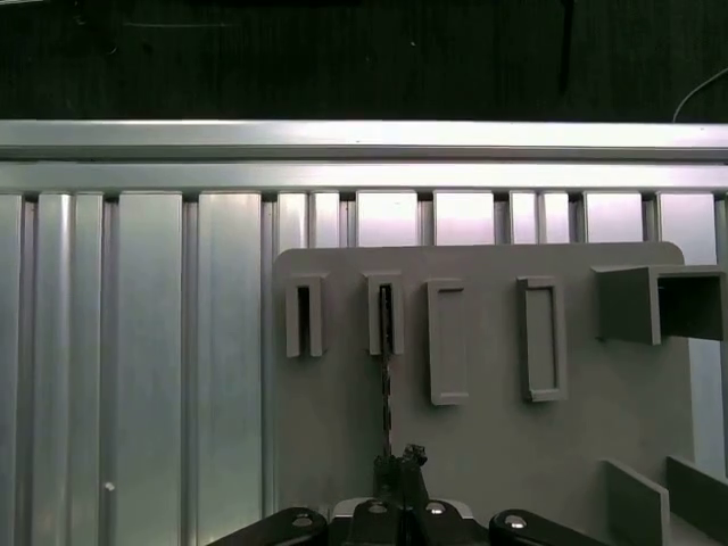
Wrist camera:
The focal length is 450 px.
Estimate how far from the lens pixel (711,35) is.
110.8 cm
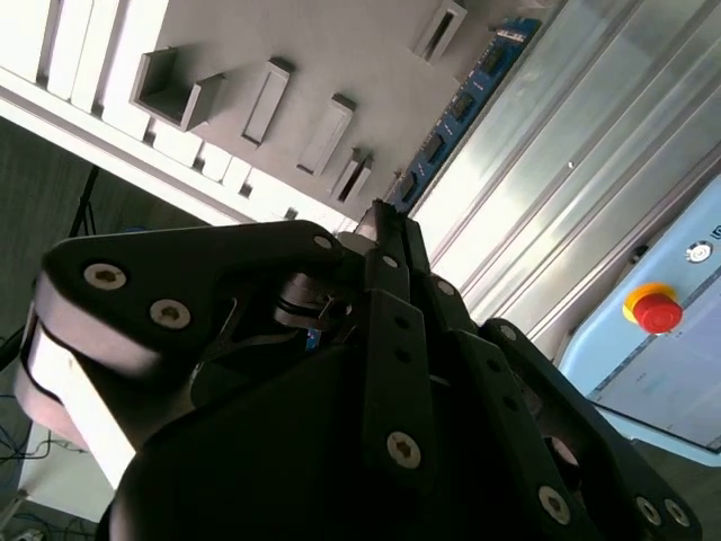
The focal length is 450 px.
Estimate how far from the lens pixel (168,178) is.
34.9 cm
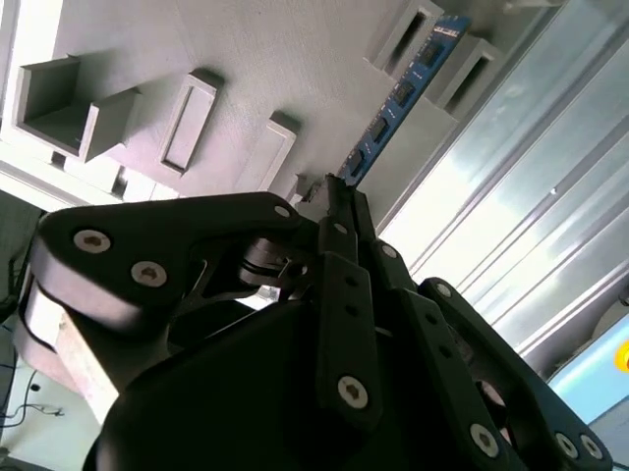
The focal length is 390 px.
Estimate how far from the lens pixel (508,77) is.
20.6 cm
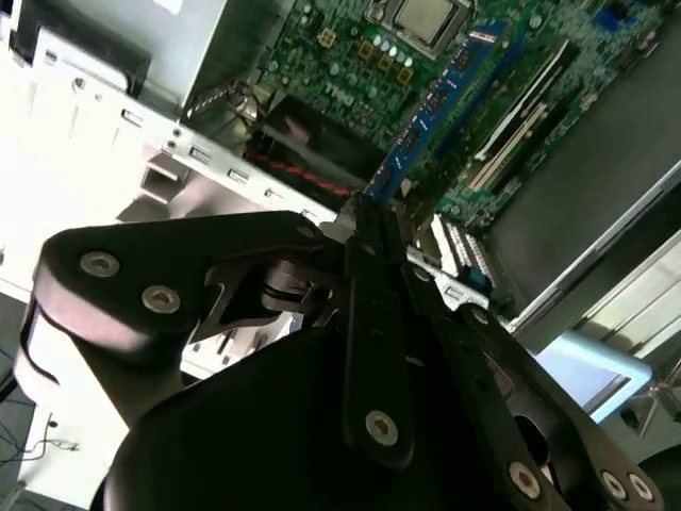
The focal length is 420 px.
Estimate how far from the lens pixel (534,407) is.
10.1 cm
